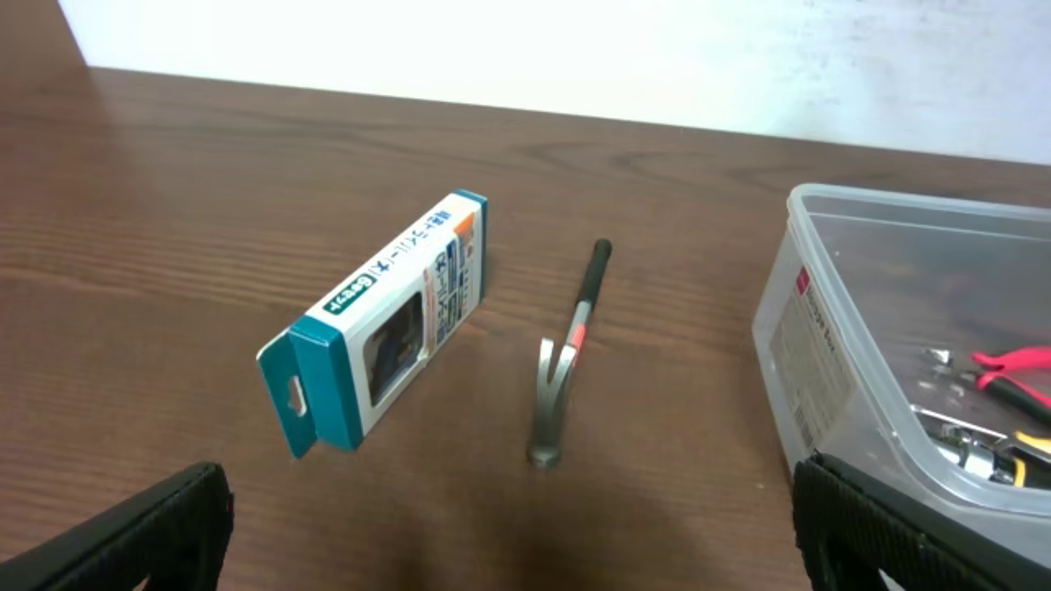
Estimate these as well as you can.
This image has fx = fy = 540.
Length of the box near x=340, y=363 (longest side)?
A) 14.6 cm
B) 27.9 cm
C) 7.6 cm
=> A
